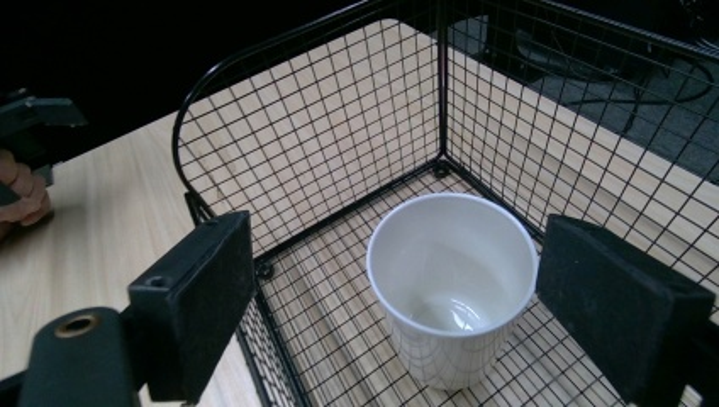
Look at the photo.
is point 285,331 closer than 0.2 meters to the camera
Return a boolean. false
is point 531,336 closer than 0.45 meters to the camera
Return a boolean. true
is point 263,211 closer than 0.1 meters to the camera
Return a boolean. false
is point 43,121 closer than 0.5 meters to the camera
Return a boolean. true
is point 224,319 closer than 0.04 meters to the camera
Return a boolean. false
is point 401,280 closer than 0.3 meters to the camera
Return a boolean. true
